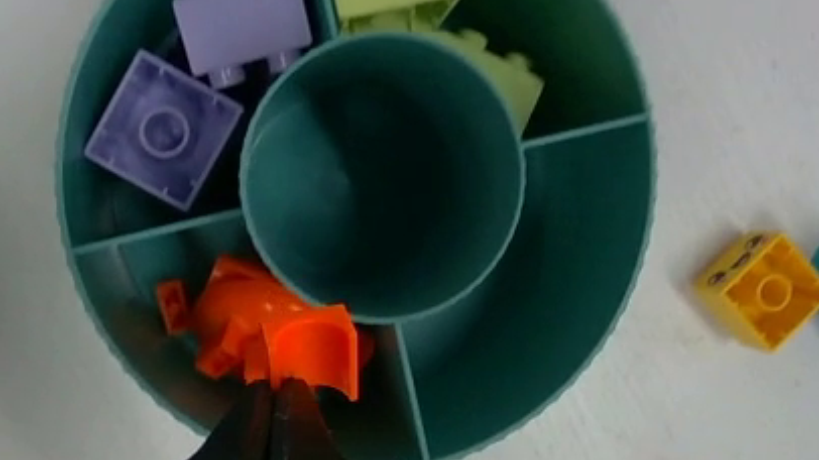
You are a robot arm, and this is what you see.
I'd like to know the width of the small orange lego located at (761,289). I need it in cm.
3.6 centimetres
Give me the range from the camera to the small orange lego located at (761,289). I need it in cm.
29.2 centimetres
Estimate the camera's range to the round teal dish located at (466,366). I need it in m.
0.246 metres
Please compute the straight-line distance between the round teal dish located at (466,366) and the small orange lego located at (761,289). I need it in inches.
5.1 inches
